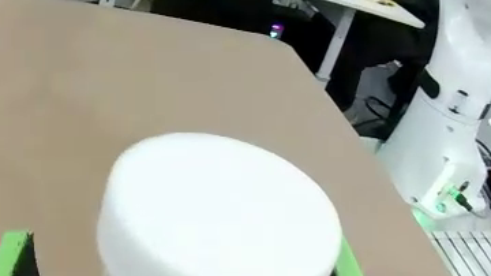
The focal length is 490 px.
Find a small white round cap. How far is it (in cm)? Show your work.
Location: (220, 237)
Endpoints: (104, 199), (329, 275)
Apparent size = √((329 - 104)² + (275 - 199)²) = 237 px
Actual size ≈ 4.5 cm
Depth = focal length × actual size / apparent size = 490 × 4.5 / 237 = 9.3 cm
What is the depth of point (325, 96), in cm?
60.6
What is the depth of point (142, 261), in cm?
8.1
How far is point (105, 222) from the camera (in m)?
0.090
